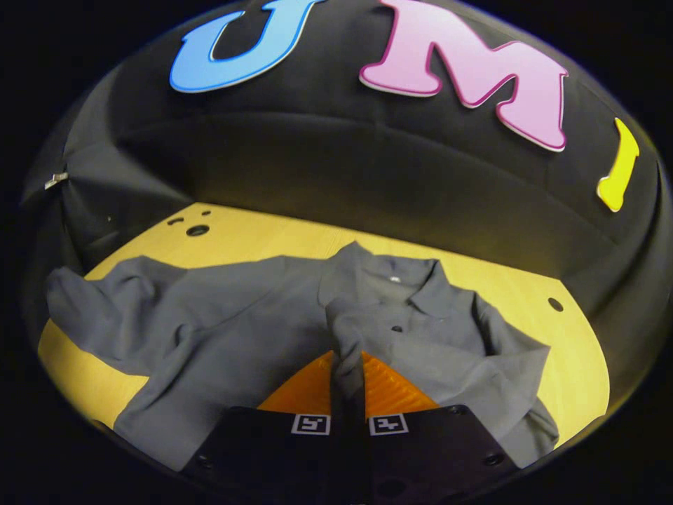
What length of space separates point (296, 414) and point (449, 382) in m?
0.17

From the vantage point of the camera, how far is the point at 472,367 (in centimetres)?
17.2

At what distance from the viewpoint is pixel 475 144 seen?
0.27m

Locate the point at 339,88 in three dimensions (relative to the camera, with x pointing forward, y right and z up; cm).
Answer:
(25.4, 0.2, 28.1)

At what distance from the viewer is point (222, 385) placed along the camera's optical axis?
0.17 meters

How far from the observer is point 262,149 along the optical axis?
362 millimetres

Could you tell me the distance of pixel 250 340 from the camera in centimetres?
22.2

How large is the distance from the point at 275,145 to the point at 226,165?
13.5cm

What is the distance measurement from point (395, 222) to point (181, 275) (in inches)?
16.07

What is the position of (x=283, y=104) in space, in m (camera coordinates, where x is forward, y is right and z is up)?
(0.286, -0.088, 0.276)

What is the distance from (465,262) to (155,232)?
0.74m

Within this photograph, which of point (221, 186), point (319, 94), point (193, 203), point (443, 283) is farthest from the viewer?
point (193, 203)

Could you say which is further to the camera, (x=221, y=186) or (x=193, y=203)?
(x=193, y=203)

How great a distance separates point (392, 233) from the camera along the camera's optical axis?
466 millimetres

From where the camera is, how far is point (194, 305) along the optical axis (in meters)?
0.25

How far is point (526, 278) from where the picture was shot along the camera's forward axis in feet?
1.35

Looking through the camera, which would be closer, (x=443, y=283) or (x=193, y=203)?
(x=443, y=283)

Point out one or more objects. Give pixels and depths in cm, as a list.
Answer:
- grey shirt [228,308]: 25.8 cm
- pale wooden table [516,280]: 39.8 cm
